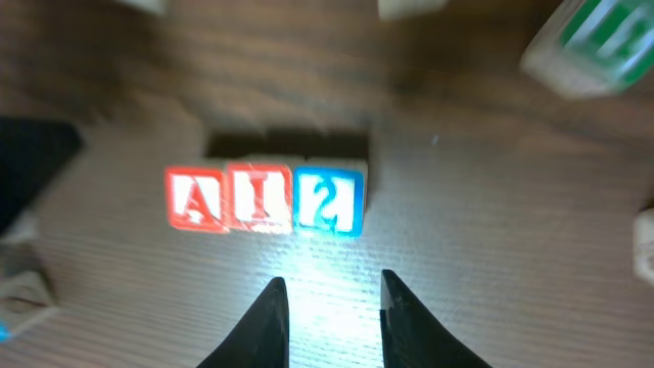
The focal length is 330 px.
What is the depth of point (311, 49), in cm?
15.8
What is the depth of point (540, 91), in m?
0.144
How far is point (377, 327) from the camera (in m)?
0.179
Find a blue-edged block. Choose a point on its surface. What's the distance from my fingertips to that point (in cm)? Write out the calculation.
Where the fingertips would meet: pixel (322, 304), depth: about 9.5 cm
Blue-edged block: pixel (328, 187), depth: about 13.8 cm
Ahead = object depth - fingertip depth = 13.8 - 9.5 = 4.3 cm
Right of the fingertips: about 0.2 cm
Down from the fingertips: about -3.3 cm
Distance = sqrt(ahead^2 + right^2 + down^2) = sqrt(4.3^2 + 0.2^2 + (-3.3)^2) = 5.4 cm
